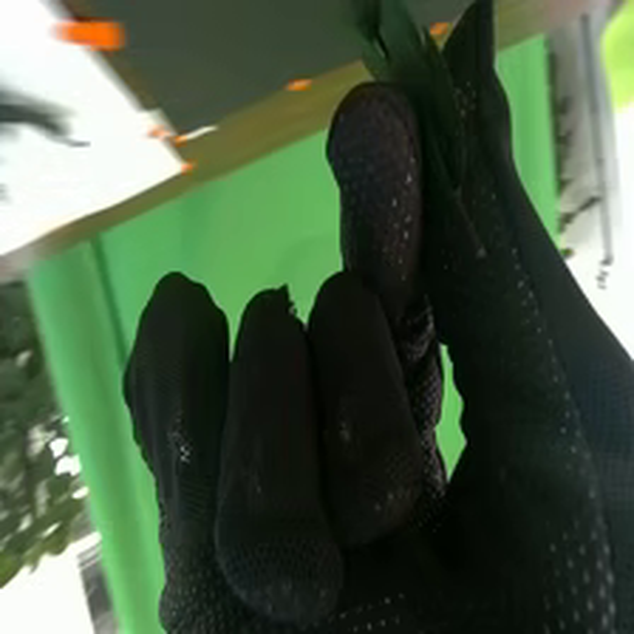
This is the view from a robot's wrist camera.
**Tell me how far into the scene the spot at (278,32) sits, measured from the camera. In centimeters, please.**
23.1 cm

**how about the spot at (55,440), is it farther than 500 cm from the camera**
nope

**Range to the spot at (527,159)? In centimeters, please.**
121.2 cm

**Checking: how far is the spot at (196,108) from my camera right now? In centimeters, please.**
26.7 cm

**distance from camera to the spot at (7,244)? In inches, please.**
12.7 in

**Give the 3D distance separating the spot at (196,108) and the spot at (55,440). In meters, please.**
3.091 m

